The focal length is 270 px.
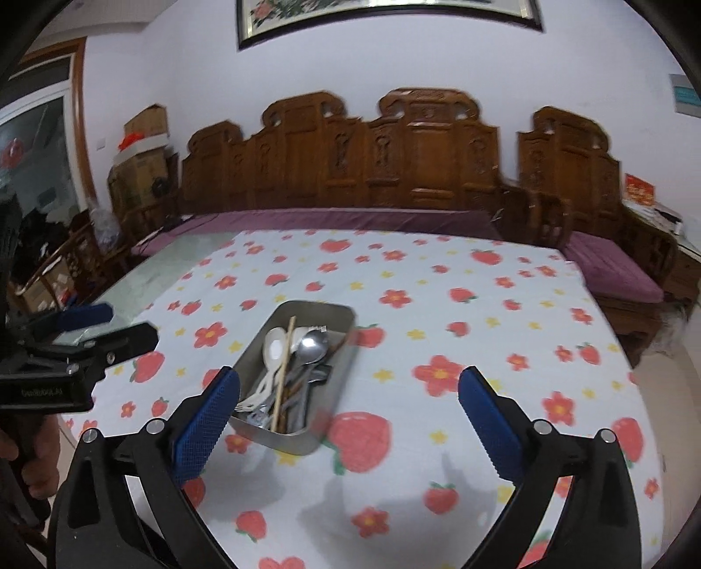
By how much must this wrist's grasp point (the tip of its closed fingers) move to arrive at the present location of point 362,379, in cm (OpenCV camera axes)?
(1.6, 7.3, 21.0)

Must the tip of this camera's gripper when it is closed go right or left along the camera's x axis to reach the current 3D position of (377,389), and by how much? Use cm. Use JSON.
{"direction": "right", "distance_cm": 3.4}

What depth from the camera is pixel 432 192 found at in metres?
1.214

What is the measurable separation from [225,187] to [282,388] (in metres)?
1.659

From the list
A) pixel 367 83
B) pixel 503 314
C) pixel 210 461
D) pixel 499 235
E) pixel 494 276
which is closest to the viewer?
pixel 210 461

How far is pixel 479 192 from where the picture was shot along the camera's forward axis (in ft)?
3.732

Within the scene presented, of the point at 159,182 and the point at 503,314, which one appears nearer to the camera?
the point at 503,314

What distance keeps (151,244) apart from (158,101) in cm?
138.9

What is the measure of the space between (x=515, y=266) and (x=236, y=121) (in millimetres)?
1755

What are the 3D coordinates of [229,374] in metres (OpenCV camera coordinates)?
(-0.051, 0.034, 0.104)

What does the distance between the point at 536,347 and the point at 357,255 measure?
437 millimetres

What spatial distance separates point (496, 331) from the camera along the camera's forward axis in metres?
0.384

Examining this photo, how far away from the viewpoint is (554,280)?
18.98 inches

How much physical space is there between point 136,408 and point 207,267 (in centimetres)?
45.3

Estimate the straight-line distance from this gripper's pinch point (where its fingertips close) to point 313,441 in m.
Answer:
0.170

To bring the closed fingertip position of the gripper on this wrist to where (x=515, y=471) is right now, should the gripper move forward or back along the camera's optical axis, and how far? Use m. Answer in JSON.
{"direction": "back", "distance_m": 0.070}

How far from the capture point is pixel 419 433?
0.874ft

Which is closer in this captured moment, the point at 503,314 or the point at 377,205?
the point at 503,314

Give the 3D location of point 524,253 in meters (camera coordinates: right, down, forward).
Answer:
(0.460, -0.110, 0.597)

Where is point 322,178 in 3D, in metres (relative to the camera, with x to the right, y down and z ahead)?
(-0.142, -0.629, 1.357)

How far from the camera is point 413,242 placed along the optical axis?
0.676 meters

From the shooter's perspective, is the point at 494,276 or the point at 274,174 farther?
the point at 274,174

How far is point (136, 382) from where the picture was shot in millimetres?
335

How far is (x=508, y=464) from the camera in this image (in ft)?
0.212

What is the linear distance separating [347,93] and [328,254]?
43.28 inches

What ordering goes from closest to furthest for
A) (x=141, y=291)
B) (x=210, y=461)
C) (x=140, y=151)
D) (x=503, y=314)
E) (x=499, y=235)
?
(x=210, y=461) < (x=503, y=314) < (x=141, y=291) < (x=499, y=235) < (x=140, y=151)

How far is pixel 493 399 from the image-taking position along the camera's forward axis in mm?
86
